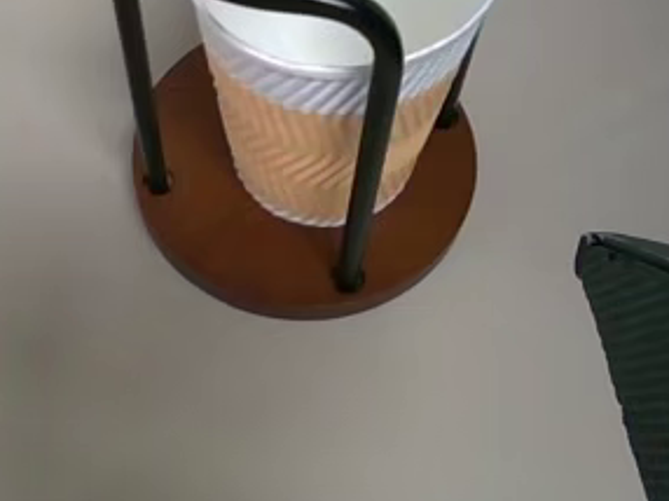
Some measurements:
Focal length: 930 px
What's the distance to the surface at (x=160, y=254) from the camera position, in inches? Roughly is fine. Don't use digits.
eleven inches
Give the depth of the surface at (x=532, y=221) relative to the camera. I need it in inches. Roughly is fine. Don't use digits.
eleven inches
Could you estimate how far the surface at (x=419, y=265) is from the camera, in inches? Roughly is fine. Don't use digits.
eleven inches
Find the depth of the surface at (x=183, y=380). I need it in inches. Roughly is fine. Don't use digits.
ten inches
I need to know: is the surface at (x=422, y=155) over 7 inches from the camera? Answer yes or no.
yes
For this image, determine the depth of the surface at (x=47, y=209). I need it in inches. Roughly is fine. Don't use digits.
eleven inches
